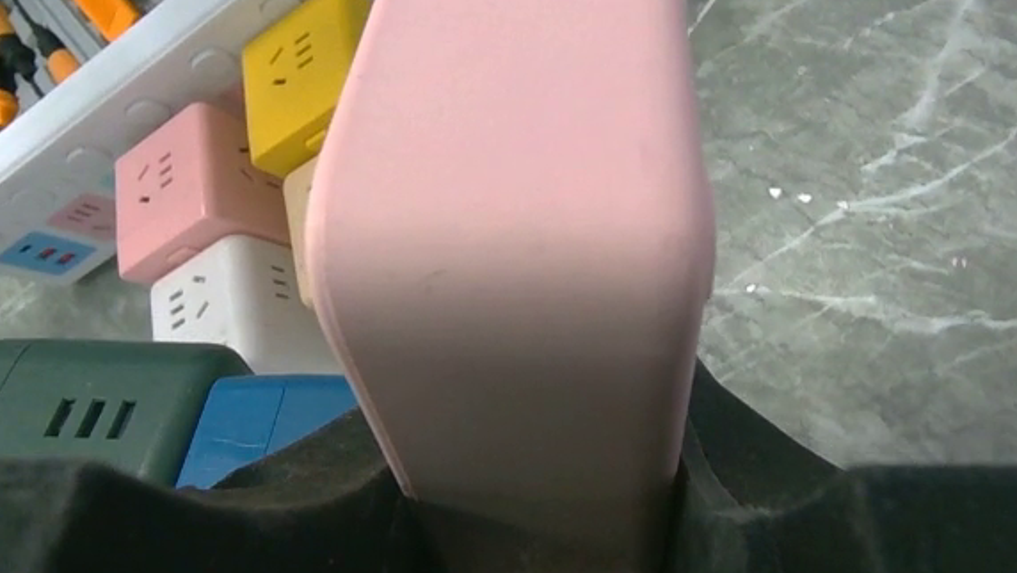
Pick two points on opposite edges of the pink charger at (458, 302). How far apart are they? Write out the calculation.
Physical span ≈ 2.9 cm
Endpoints: (314, 300), (701, 308)
Apparent span = √((701 - 314)² + (308 - 300)²) = 387 px
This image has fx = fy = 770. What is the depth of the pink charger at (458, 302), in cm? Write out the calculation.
Distance = focal length · physical span / apparent span = 770 · 2.9 / 387 = 5.8 cm
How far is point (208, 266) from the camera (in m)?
0.310
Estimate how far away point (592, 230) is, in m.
0.054
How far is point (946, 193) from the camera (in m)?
0.253
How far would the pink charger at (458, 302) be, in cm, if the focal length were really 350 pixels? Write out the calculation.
Distance = focal length · physical span / apparent span = 350 · 2.9 / 387 = 2.6 cm
